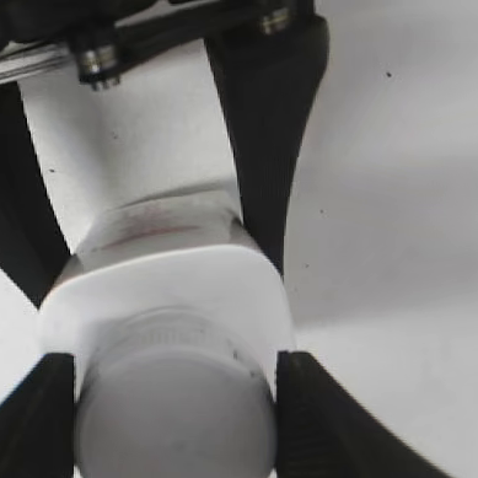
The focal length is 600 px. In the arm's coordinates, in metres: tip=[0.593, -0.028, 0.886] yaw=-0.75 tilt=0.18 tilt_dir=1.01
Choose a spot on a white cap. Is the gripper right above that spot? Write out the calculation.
White cap: at (175, 446)
Where the gripper would land: (177, 399)
Error right in the picture: about -0.001 m
Error up in the picture: about -0.004 m
Picture right, in the arm's axes = (cos(yaw), sin(yaw)) = (cos(-0.75), sin(-0.75)) = (0.732, -0.682)
Picture up, in the arm's axes = (-sin(yaw), cos(yaw)) = (0.682, 0.732)
Move = error right * picture right + error up * picture up = -0.001 * (0.732, -0.682) + (-0.004) * (0.682, 0.732) = (-0.003, -0.002) m
Goal = tip + move = (0.593, -0.028) + (-0.003, -0.002) = (0.590, -0.030) m
Length of the move = sqrt((-0.003)^2 + (-0.002)^2) = 0.004 m
Lined up (within 0.02 m)? 0.004 < 0.02, so yes
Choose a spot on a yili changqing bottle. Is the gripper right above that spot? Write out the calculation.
Yili changqing bottle: at (170, 286)
Where the gripper would land: (177, 399)
Error right in the picture: about -0.002 m
Error up in the picture: about 0.020 m
Picture right, in the arm's axes = (cos(yaw), sin(yaw)) = (cos(-0.75), sin(-0.75)) = (0.732, -0.682)
Picture up, in the arm's axes = (-sin(yaw), cos(yaw)) = (0.682, 0.732)
Move = error right * picture right + error up * picture up = -0.002 * (0.732, -0.682) + 0.020 * (0.682, 0.732) = (0.012, 0.016) m
Goal = tip + move = (0.593, -0.028) + (0.012, 0.016) = (0.605, -0.012) m
Length of the move = sqrt(0.012^2 + 0.016^2) = 0.02000 m
Lined up (within 0.02 m)? 0.02000 >= 0.02, so no
